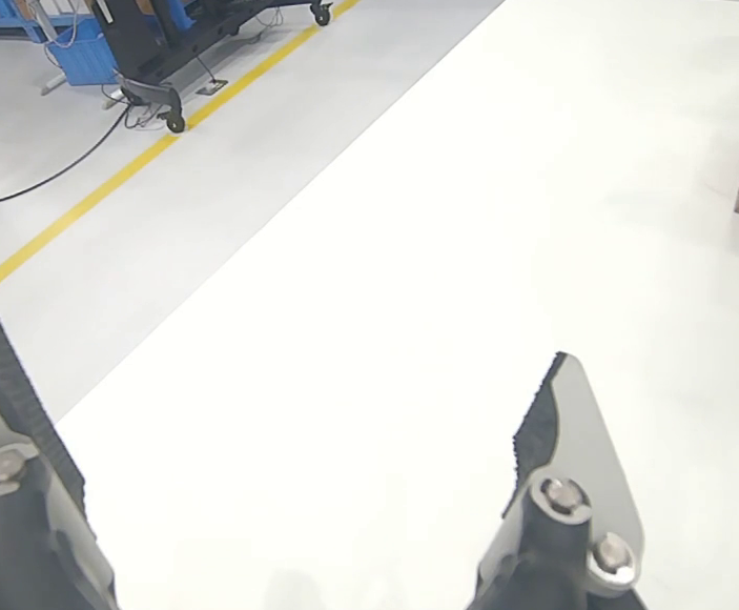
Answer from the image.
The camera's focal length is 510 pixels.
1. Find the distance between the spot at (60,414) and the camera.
43.0 inches.
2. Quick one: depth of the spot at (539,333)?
13.1 inches.
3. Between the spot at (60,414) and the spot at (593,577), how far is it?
50.8 inches.
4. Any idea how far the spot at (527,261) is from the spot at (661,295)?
3.3 inches.
